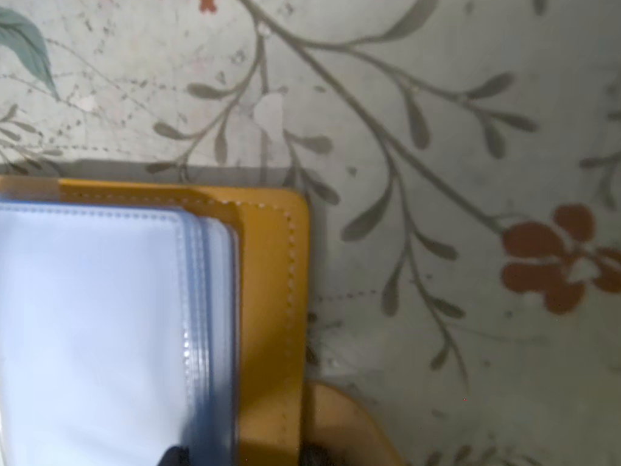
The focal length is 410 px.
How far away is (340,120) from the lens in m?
0.08

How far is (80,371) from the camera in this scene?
0.296 ft

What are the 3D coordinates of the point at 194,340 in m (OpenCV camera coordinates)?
(-0.025, 0.021, 0.084)

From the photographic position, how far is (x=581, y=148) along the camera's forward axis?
7.5 cm

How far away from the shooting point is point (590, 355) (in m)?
0.08

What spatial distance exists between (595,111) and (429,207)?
2.8cm

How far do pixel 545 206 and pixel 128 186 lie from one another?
0.08 metres

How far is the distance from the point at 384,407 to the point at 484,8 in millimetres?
73

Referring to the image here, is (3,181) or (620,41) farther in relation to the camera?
(3,181)

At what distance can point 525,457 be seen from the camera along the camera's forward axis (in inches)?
3.44

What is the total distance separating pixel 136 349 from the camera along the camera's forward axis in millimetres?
86

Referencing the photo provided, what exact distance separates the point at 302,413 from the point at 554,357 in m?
0.05

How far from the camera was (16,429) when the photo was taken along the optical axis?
9.7 cm

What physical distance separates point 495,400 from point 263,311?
48 mm

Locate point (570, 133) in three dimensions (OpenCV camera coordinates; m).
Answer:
(0.042, -0.015, 0.075)

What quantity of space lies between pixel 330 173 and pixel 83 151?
5.8 cm

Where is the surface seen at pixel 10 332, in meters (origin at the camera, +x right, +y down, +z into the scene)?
(-0.074, 0.023, 0.091)

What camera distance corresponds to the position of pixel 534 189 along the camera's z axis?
77mm

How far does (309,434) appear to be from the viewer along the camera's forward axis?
9.1 centimetres
